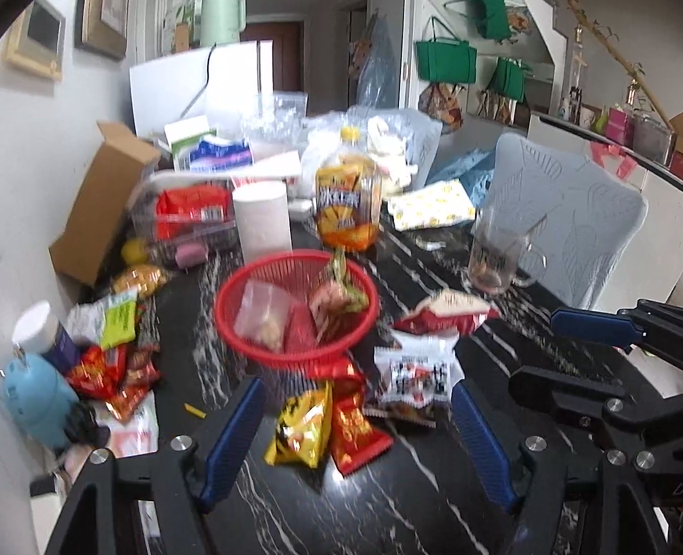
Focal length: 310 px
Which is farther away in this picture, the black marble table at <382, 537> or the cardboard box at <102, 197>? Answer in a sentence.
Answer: Of the black marble table at <382, 537> and the cardboard box at <102, 197>, the one with the larger depth is the cardboard box.
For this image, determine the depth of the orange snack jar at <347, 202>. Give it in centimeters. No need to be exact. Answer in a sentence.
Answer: From where the picture was taken, the orange snack jar at <347, 202> is about 46cm away.
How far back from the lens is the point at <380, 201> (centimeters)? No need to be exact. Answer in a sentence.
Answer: The point at <380, 201> lies at roughly 49cm from the camera.
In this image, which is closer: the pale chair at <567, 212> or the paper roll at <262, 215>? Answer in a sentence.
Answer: The nearer to the camera, of the pale chair at <567, 212> and the paper roll at <262, 215>, is the paper roll.
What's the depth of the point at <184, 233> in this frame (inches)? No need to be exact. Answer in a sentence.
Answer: The camera sees the point at <184, 233> at a depth of 19in.
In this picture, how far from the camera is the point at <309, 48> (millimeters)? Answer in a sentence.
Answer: Looking through the camera, the point at <309, 48> is about 2939mm away.
